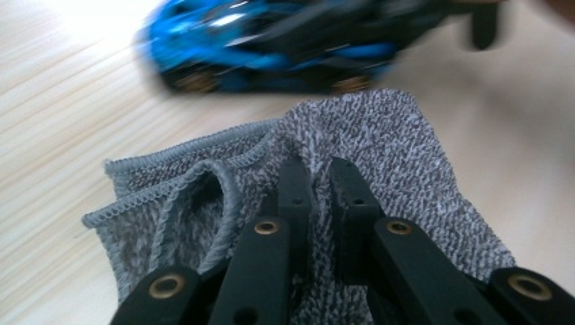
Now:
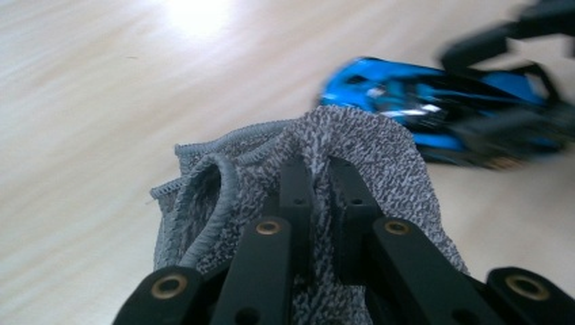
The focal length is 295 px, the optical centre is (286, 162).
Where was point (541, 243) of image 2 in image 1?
hidden
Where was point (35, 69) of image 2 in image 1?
out of view
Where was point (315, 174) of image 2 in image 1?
moved
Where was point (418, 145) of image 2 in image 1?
[251, 71]
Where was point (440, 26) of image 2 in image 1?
out of view
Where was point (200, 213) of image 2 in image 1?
moved
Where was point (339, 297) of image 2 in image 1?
moved
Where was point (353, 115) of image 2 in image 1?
moved
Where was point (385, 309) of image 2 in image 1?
on the gripper
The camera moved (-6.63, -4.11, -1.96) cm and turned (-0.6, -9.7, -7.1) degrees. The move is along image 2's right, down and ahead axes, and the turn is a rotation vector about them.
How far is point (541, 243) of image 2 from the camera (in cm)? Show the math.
In image 1: hidden, so can't triangulate
Estimated depth: about 17.8 cm
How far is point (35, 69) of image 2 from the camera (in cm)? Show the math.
In image 1: out of view, so can't triangulate
Estimated depth: about 21.6 cm
